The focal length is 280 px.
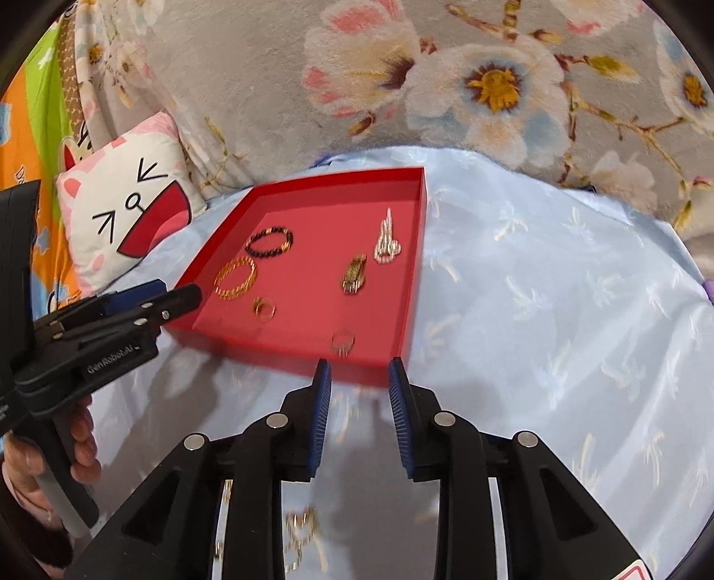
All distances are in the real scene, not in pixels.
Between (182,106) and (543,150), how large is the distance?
0.648 m

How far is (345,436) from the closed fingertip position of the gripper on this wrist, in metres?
0.072

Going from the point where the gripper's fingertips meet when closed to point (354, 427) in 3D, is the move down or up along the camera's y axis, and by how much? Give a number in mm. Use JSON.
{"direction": "down", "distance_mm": 51}

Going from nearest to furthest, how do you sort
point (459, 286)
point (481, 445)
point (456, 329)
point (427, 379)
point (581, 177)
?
1. point (481, 445)
2. point (427, 379)
3. point (456, 329)
4. point (459, 286)
5. point (581, 177)

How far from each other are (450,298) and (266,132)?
40.7cm

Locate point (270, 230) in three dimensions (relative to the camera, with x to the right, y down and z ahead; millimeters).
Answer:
(-118, -93, 347)

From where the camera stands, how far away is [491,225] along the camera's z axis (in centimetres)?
26.1

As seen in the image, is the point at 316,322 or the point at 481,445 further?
the point at 316,322

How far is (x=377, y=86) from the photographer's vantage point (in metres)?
0.280

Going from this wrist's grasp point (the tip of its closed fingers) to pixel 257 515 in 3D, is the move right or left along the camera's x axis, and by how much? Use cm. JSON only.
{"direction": "left", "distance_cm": 2.3}

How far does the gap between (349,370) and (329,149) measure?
1.231 ft

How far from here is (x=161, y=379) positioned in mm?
228

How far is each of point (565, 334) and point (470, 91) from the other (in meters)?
0.289

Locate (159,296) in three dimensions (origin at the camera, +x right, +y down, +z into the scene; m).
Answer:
(-0.123, -0.002, 0.138)

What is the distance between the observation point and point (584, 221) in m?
0.225

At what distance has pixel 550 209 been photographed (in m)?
0.250

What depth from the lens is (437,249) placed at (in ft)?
0.903

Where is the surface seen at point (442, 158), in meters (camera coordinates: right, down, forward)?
(0.113, -0.191, 0.323)

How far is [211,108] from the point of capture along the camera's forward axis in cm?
36.1

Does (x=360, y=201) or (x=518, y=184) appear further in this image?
(x=360, y=201)

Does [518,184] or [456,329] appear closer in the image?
[456,329]

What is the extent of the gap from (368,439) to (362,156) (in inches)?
14.70

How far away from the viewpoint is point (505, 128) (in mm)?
264

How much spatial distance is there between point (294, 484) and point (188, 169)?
0.701 m

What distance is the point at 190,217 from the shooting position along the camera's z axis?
482 millimetres

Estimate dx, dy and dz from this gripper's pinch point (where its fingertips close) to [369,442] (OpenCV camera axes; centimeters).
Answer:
(0.6, 5.8, 3.7)

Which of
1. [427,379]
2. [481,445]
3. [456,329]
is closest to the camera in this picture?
[481,445]
